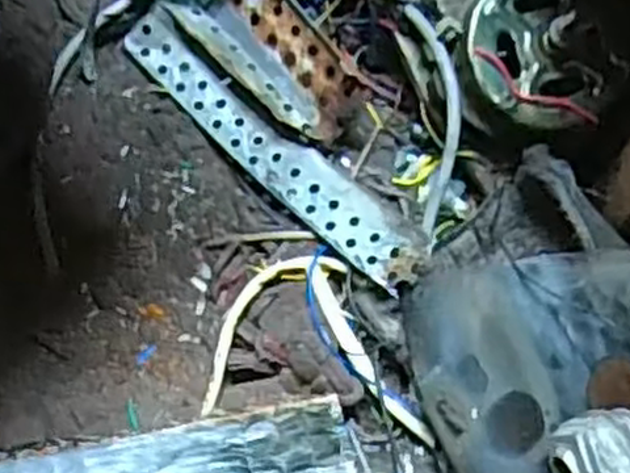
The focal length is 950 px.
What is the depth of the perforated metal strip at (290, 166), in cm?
64.5
